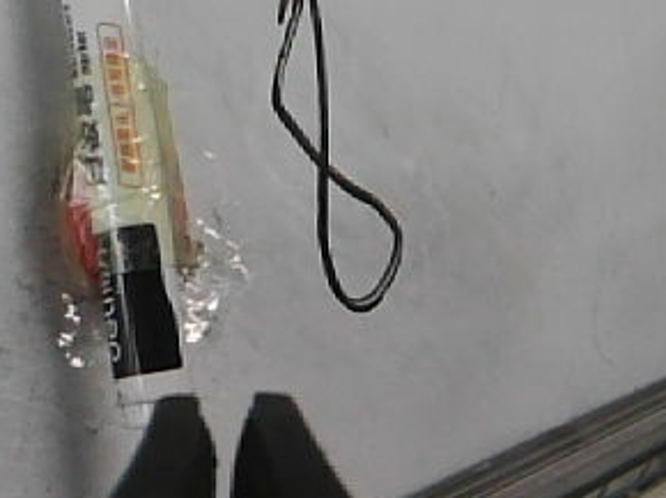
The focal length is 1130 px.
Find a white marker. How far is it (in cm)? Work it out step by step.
Pixel: (125, 145)
Opposite edges: (76, 141), (166, 125)
Size in the image = sqrt((166 - 76)^2 + (141 - 125)^2) = 91 px
Physical size ≈ 1.9 cm
Distance from the camera = focal length * physical size / size in the image = 1130 * 1.9 / 91 = 23.6 cm
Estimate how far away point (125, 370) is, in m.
0.215
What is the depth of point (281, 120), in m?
0.280
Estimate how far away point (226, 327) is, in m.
0.259
